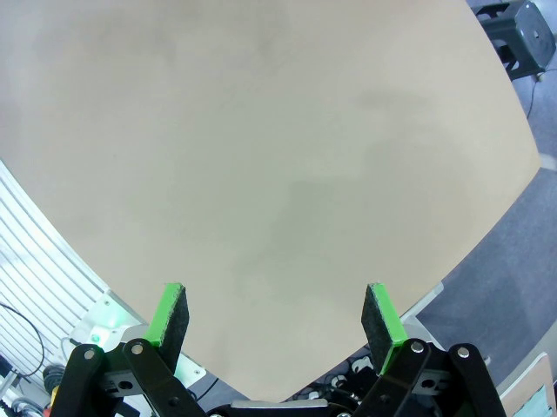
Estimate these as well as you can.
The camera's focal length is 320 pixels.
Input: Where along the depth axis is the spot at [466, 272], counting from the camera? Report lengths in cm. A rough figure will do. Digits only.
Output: 148
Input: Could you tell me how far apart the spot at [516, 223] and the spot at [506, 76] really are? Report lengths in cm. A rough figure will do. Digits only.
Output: 155
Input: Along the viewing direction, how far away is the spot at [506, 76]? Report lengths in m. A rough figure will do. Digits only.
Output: 0.34
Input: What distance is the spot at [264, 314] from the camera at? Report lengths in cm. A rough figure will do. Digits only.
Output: 38
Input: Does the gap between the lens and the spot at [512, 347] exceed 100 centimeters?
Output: Yes.
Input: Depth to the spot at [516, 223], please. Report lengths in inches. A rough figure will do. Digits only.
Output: 58
